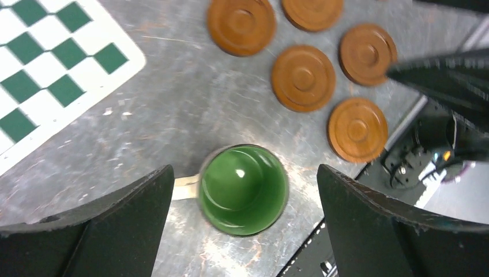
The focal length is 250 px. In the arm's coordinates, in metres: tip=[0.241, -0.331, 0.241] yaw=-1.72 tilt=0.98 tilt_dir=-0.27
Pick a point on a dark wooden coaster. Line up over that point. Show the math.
Dark wooden coaster: pixel (241, 24)
Going straight down, the gripper lands at: (221, 165)
Offset right in the image ≈ 0.031 m
Offset up in the image ≈ 0.216 m
Image right, in the arm's axes = (cos(yaw), sin(yaw)) = (cos(-1.72), sin(-1.72)) = (-0.149, -0.989)
Image up, in the arm's axes = (-sin(yaw), cos(yaw)) = (0.989, -0.149)
Move = offset right * image right + offset up * image up = 0.031 * (-0.149, -0.989) + 0.216 * (0.989, -0.149) = (0.209, -0.063) m
Target = tip + move = (0.241, -0.331) + (0.209, -0.063) = (0.450, -0.394) m
Length of the move = sqrt(0.209^2 + (-0.063)^2) = 0.218 m
Lined up before moving (within 0.02 m)? 0.218 >= 0.02, so no
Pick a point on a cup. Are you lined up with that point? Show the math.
Cup: pixel (238, 187)
Going straight down, the gripper lands at: (221, 165)
Offset right in the image ≈ 0.025 m
Offset up in the image ≈ -0.034 m
Image right, in the arm's axes = (cos(yaw), sin(yaw)) = (cos(-1.72), sin(-1.72)) = (-0.149, -0.989)
Image up, in the arm's axes = (-sin(yaw), cos(yaw)) = (0.989, -0.149)
Move = offset right * image right + offset up * image up = 0.025 * (-0.149, -0.989) + (-0.034) * (0.989, -0.149) = (-0.037, -0.020) m
Target = tip + move = (0.241, -0.331) + (-0.037, -0.020) = (0.204, -0.351) m
Length of the move = sqrt((-0.037)^2 + (-0.020)^2) = 0.042 m
Lined up (within 0.02 m)? 0.042 >= 0.02, so no
